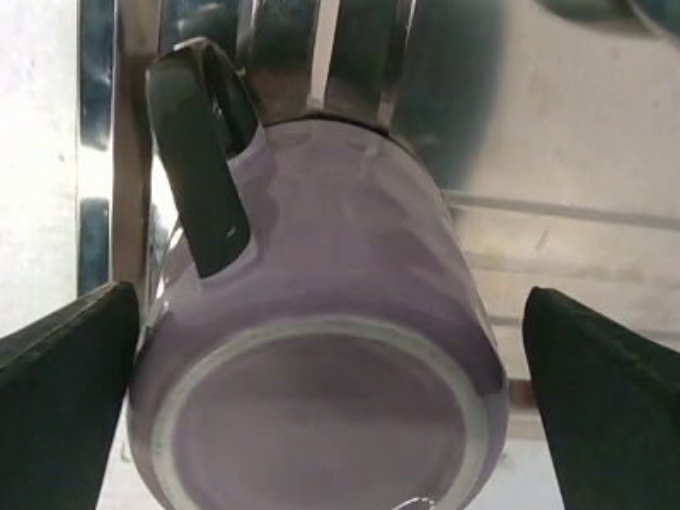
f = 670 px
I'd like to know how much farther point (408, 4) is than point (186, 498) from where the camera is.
4.0 cm
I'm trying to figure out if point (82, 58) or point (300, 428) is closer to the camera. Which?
Point (300, 428)
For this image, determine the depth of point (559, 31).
19.1 cm
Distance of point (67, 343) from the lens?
11.2 cm
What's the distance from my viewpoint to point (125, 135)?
19.3 cm
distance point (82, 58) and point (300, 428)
11.8 cm
